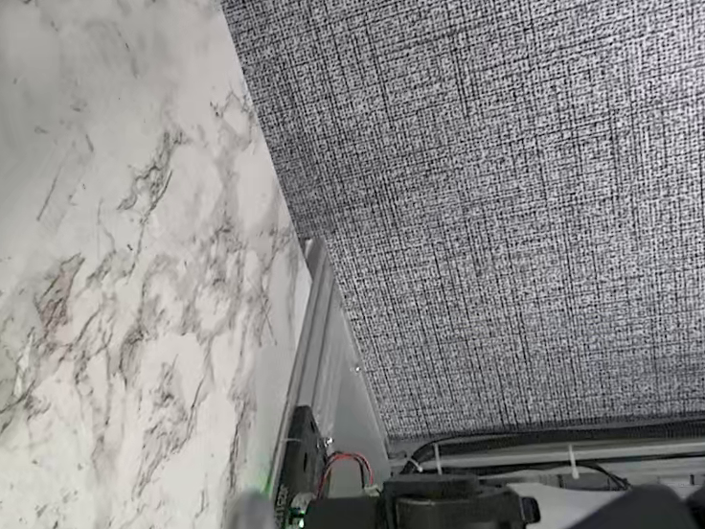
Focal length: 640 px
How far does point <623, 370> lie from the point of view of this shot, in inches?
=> Point <623, 370> sits about 29.1 in away.
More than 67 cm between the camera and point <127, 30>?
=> No
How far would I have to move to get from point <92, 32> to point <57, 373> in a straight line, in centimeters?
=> About 16.1 cm, straight-line.
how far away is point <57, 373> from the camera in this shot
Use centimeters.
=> It's about 23.7 cm away.
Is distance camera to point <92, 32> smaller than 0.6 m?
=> Yes
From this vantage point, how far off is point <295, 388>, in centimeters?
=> I'd say 51.4 cm.
